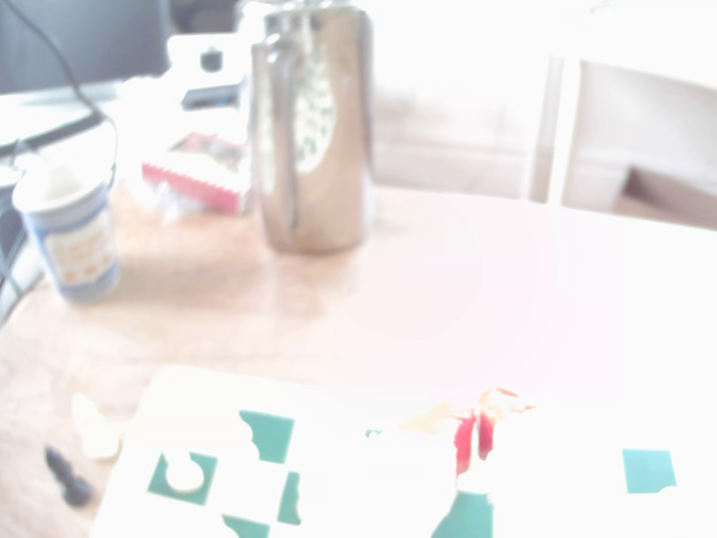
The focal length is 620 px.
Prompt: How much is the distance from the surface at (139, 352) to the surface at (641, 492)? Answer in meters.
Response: 0.328 m

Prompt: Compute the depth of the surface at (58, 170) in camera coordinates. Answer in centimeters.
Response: 42.8 cm

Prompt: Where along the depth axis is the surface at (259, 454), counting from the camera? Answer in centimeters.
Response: 32.6 cm

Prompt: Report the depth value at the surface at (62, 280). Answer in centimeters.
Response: 41.5 cm

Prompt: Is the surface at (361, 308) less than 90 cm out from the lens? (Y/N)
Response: Y

